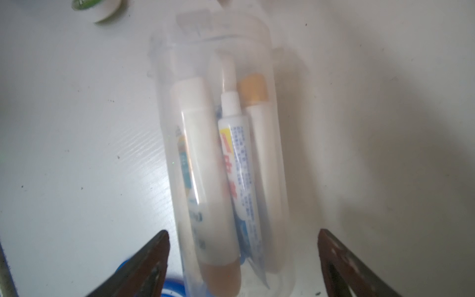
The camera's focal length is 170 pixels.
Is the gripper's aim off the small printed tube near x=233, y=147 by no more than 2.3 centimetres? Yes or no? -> no
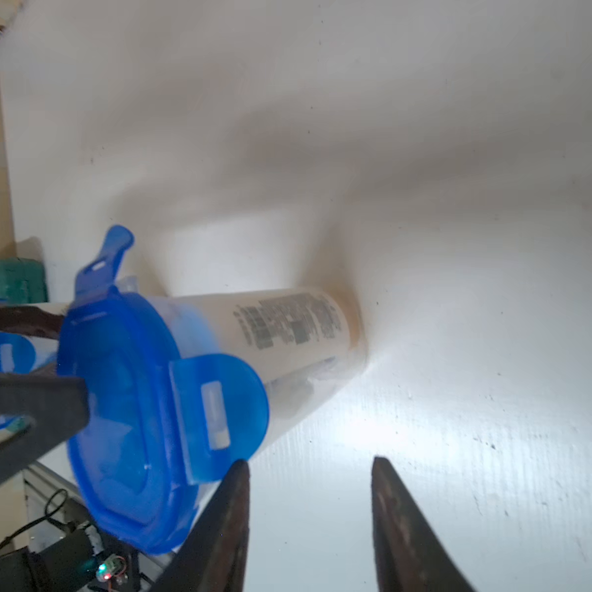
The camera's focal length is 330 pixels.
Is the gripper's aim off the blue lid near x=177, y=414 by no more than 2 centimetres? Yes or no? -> no
